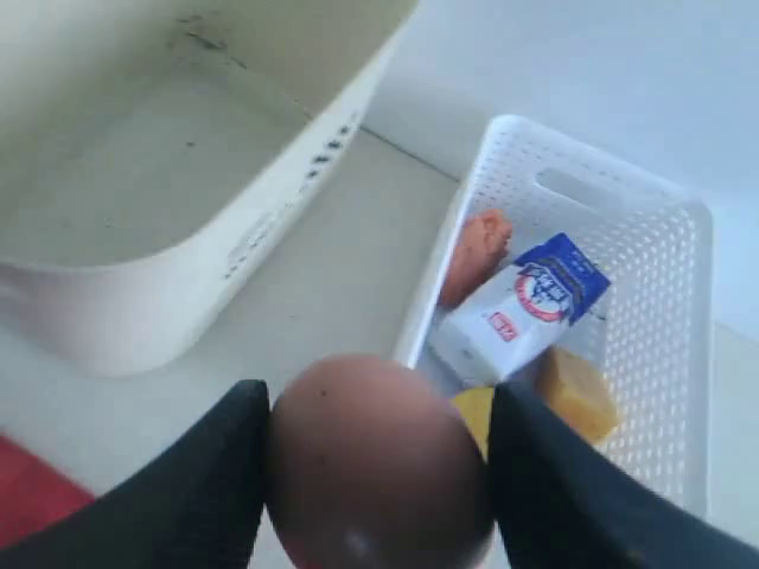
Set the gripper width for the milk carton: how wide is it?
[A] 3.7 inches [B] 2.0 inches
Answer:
B
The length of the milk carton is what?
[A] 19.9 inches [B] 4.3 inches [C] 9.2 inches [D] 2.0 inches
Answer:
B
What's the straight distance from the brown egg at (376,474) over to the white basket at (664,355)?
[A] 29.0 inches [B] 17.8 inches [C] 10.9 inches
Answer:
C
